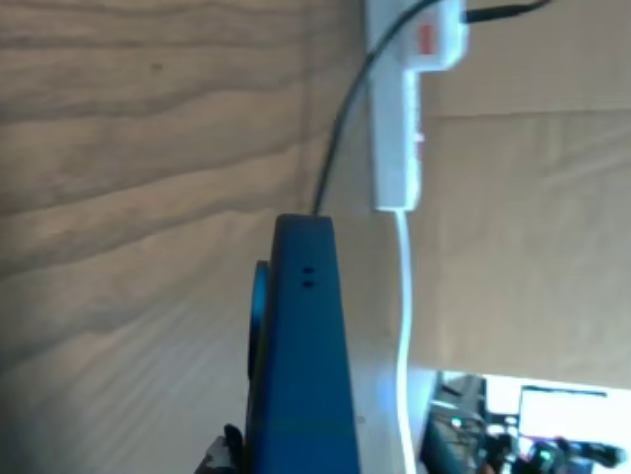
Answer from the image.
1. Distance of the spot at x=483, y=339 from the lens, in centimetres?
It's roughly 92.2cm from the lens.
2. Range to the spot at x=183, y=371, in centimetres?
Around 17.8cm.
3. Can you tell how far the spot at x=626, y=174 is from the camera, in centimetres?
About 78.5cm from the camera.
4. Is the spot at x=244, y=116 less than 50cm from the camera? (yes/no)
yes
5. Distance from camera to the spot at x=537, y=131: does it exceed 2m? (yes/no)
no
